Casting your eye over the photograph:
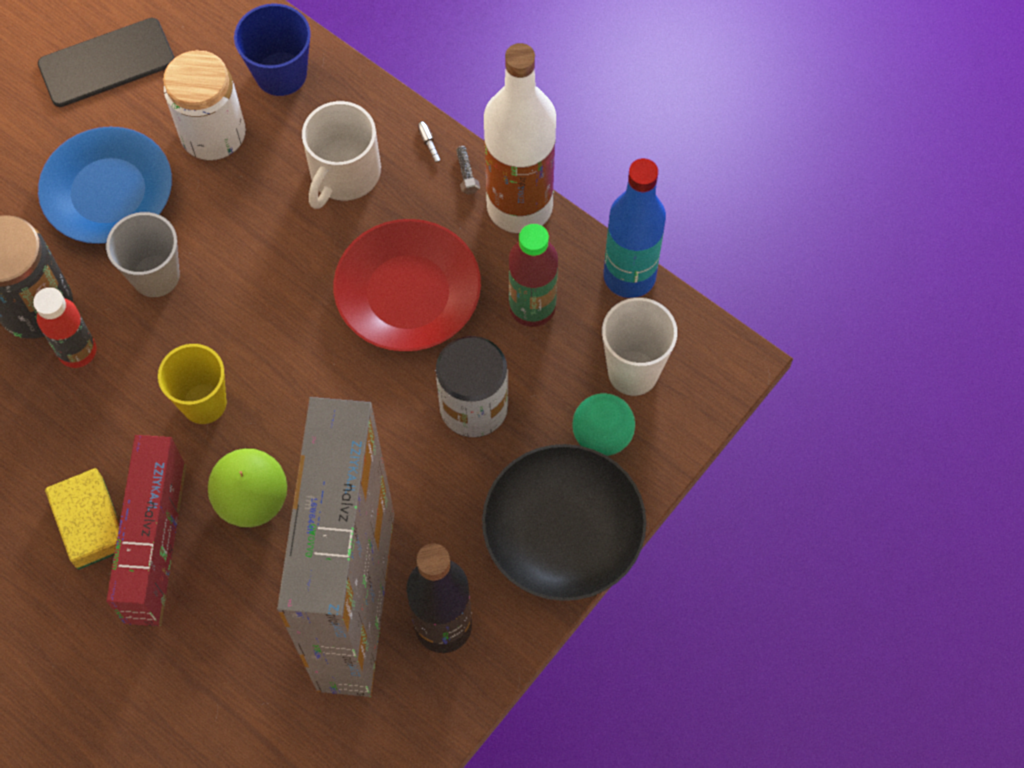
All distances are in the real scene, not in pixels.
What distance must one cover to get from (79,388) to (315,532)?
1.691 ft

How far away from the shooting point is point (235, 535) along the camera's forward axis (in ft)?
5.94

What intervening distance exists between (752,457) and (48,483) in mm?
1224

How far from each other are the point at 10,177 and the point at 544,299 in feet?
2.13

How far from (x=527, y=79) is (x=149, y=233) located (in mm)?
482

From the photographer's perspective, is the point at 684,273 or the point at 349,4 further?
the point at 349,4

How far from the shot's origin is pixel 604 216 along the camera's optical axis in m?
2.86

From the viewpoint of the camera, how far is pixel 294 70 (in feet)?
6.46

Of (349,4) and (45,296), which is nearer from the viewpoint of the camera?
(45,296)

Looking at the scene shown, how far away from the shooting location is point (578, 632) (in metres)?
2.58

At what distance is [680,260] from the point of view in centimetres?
282.3

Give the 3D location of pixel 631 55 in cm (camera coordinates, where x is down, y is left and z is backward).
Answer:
(-57.4, -20.9, -298.0)

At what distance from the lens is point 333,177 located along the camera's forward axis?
1919 mm

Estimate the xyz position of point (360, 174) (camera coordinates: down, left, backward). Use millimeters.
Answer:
(-236, 171, -1925)

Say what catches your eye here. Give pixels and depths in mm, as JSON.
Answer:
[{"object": "mug", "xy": [340, 152], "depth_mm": 1987}, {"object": "bottle", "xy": [519, 146], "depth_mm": 1776}]

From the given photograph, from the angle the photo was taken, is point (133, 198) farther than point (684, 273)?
No

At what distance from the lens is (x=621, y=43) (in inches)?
117.70

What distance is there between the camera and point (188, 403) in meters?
1.78
